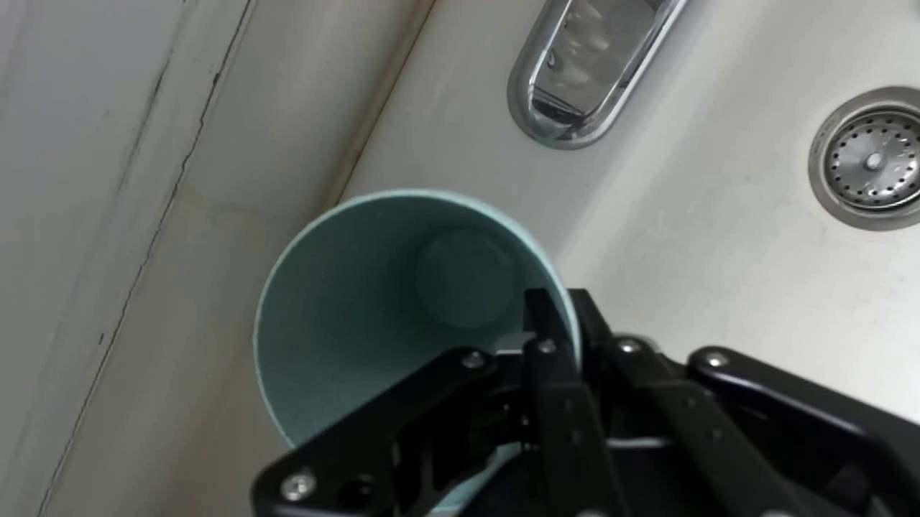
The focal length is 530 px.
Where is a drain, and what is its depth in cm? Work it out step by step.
Position in the image: (864, 173)
Opposite edges: (864, 94), (864, 227)
Span in pixels = 227 - 94 = 133 px
Physical span ≈ 10.8 cm
Distance from the camera = focal length * physical span / span in pixels = 530 * 10.8 / 133 = 43.0 cm
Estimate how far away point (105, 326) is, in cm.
23.0
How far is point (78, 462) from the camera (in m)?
0.260
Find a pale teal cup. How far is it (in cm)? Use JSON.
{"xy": [400, 278], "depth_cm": 25.2}
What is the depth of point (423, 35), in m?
0.275
